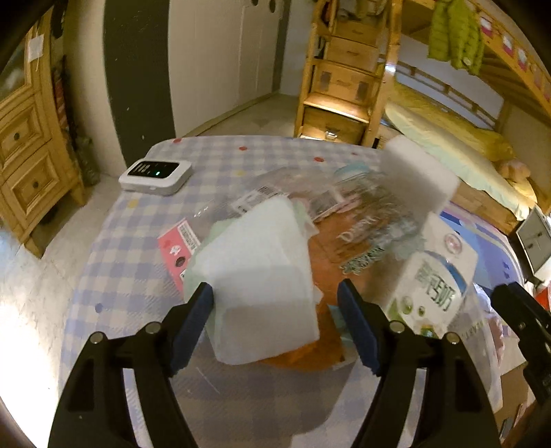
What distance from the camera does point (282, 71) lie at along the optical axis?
201.0 cm

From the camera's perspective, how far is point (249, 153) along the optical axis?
0.294 meters

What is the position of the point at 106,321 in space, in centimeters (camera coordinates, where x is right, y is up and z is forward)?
(-13.6, -7.1, 12.0)

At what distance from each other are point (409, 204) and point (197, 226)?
0.630ft

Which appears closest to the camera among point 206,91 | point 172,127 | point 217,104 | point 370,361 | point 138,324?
point 370,361

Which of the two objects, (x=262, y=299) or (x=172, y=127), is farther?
(x=172, y=127)

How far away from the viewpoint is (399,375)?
4.6 cm

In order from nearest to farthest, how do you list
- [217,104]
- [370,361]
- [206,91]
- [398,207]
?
1. [370,361]
2. [398,207]
3. [206,91]
4. [217,104]

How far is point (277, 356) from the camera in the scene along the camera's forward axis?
0.356ft

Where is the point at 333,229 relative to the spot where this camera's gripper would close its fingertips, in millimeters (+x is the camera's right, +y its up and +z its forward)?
(43, 38, 21)

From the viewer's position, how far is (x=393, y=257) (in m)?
0.124

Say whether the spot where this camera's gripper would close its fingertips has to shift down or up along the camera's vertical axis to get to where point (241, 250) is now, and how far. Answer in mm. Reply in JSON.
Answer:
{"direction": "up", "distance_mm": 26}

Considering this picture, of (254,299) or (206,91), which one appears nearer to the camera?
(254,299)

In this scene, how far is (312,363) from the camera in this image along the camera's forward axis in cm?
10.7

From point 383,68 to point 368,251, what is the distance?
124.0 cm

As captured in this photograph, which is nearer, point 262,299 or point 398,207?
point 262,299

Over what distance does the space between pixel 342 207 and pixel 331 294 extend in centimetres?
7.0

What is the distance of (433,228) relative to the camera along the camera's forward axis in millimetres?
128

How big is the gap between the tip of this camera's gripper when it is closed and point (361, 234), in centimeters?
7.1

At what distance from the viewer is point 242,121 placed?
1.472 m

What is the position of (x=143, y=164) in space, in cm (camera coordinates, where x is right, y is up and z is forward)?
(-17.5, 9.2, 23.4)

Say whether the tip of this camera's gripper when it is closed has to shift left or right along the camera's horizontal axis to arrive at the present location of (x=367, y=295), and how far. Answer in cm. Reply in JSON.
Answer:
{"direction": "right", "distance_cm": 5.8}

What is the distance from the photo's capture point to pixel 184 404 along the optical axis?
9.5 centimetres

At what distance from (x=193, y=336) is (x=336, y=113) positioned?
4.443ft

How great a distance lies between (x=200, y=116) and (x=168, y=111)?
31.2 centimetres

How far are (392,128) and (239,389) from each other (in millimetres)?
1316

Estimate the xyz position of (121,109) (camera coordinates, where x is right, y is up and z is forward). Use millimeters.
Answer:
(-671, 542, 623)
